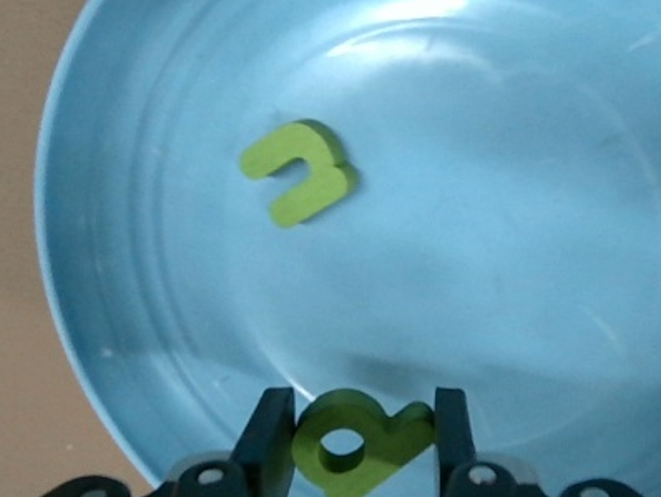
Along the viewing direction, how far away is the surface at (241, 462) (centimetres)? -> 12.9 cm
Estimate the distance between the camera and the blue plate at (613, 215). (in centimetres) -> 14.8 cm
What's the camera depth reading for the surface at (442, 398) (centimetres)? -> 15.4 cm
Which is the more distant of the surface at (397, 145) and the surface at (452, 433)? -> The surface at (397, 145)
What's the camera's distance to the surface at (5, 379) (centimetres)? -> 23.3 cm
